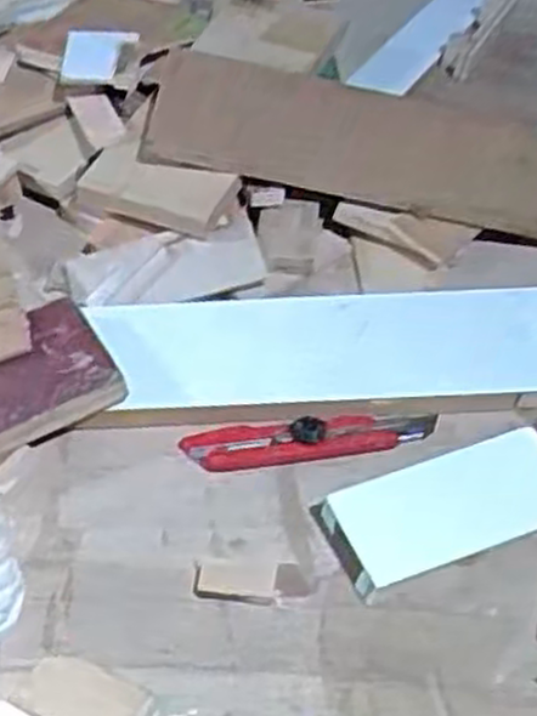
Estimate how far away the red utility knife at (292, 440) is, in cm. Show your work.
Opposite edges: (183, 453), (437, 421)
True span across the view ≈ 16.6 cm
Span in pixels = √((437 - 183)² + (453 - 421)²) = 256 px
Focal length ≈ 980 px
Distance from the camera = focal length × true span / span in pixels = 980 × 16.6 / 256 = 63.5 cm
